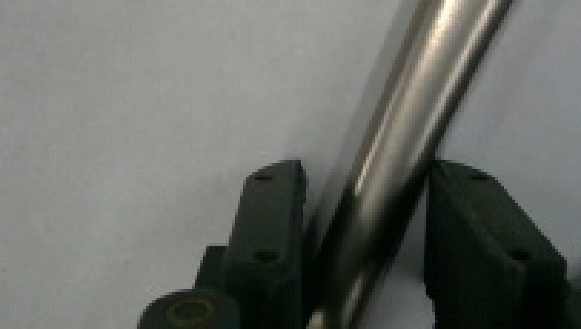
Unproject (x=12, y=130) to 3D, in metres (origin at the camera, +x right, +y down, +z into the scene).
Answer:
(-0.047, -0.006, 0.108)

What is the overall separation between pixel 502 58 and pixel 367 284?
0.04 m

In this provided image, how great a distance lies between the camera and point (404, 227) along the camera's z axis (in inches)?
3.81

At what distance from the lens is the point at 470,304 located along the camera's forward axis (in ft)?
0.24

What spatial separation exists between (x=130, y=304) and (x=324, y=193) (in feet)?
0.14

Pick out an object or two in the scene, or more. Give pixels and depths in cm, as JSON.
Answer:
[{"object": "curved steel handle", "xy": [439, 41], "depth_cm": 10.0}]

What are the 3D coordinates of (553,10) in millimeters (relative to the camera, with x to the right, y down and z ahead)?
(44, -26, 102)

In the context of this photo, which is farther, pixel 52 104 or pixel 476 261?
pixel 52 104

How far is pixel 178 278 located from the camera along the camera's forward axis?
11.0 centimetres

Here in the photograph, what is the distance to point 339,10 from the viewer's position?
0.10 metres

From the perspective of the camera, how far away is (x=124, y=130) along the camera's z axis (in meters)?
0.11

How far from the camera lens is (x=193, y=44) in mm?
105

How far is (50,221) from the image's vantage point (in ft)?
0.36

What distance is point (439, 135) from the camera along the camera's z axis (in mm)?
97

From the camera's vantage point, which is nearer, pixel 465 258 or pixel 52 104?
pixel 465 258

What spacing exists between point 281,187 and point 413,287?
1.21 inches
